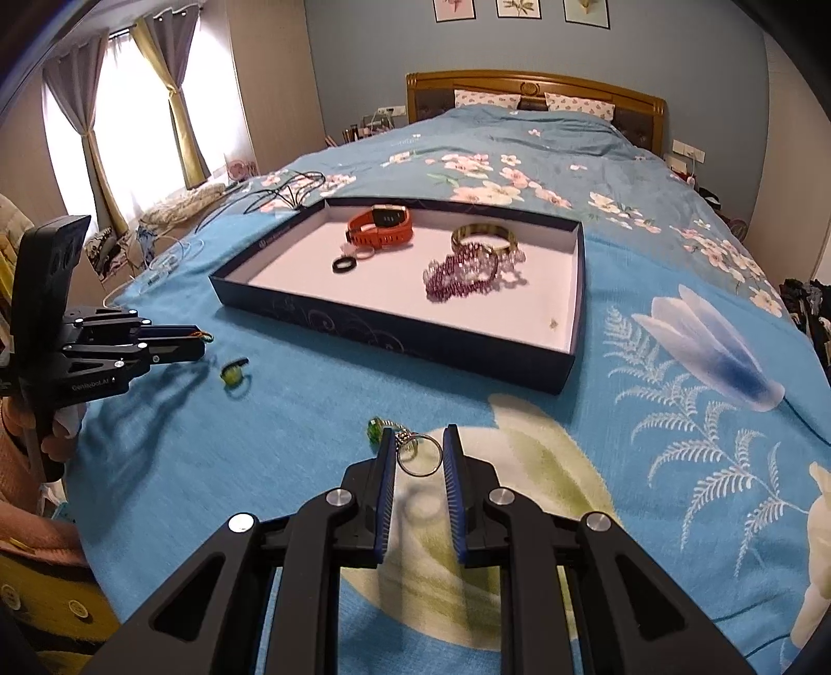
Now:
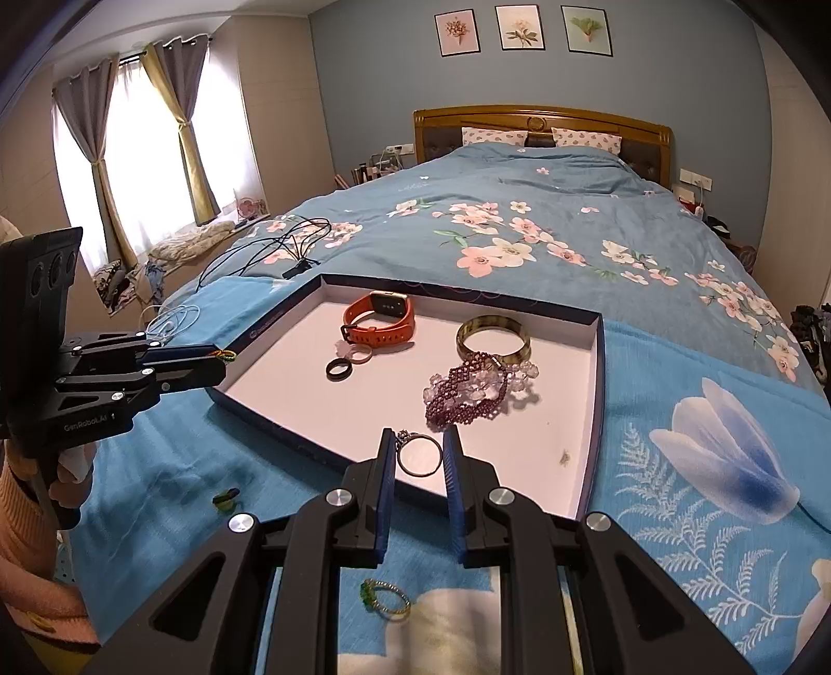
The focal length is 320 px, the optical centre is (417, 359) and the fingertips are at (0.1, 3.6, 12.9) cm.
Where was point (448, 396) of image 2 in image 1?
[445, 274]
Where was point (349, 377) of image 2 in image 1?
[354, 270]
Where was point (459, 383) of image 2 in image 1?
[455, 266]
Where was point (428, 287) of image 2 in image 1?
[424, 202]
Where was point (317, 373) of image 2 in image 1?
[324, 270]
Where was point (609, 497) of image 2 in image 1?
[598, 357]
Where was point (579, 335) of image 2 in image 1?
[562, 241]
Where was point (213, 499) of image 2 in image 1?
[221, 372]
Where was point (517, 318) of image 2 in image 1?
[505, 226]
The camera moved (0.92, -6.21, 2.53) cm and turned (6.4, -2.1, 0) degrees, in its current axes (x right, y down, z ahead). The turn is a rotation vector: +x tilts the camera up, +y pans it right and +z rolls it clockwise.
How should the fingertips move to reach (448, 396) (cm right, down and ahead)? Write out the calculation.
In image 1: (445, 274)
Lens distortion: small
With the camera's turn undone = (445, 274) rotated by (-6.4, 2.1, 0) degrees = (456, 311)
Disparity in y = 311 - 396 = -85 px
Pixels from centre = 311 - 359 = -48 px
Depth = (focal length × move down - pixels from centre × move ahead) / disparity = (320 × (-6.21) - (-48) × 2.53) / (-85) = (-1987.2 - (-121.44)) / (-85) = -1865.76 / (-85) = 22.0 cm
Right of the camera = (x - centre x) × depth / focal length = (448 - 417) × 22.0 / 320 = 2.1 cm
Down from the camera = (y - centre y) × depth / focal length = (396 - 359) × 22.0 / 320 = 2.5 cm
Offset = (right, down, depth) - fingertips = (2.1, 2.5, 22.0) - (0.1, 3.6, 12.9) = (2.0, -1.1, 9.1) cm
Would closing now pinch that exact spot? no
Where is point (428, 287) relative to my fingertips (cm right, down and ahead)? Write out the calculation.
In image 1: (424, 202)
Lens distortion: too large to triangulate
Estimated depth ≈ 29.8 cm
Right of the camera = (x - centre x) × depth / focal length = (428 - 417) × 29.8 / 320 = 1.0 cm
Down from the camera = (y - centre y) × depth / focal length = (287 - 359) × 29.8 / 320 = -6.7 cm
Offset = (right, down, depth) - fingertips = (1.0, -6.7, 29.8) - (0.1, 3.6, 12.9) = (0.9, -10.3, 16.9) cm
Would closing now pinch that exact spot? no
